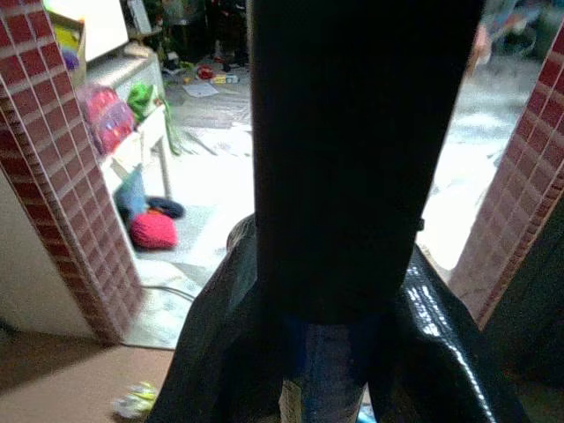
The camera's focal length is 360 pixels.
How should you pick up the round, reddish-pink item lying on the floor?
Open the gripper wide, close it gently around the sides, and lift slowly in case it is soft.

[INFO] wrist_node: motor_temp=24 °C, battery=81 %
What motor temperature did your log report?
24 °C

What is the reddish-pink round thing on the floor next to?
Dark and blue items

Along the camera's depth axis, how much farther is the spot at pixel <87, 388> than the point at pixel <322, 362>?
Approximately 81 cm.

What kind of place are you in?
A cluttered indoor room, seen through a doorway

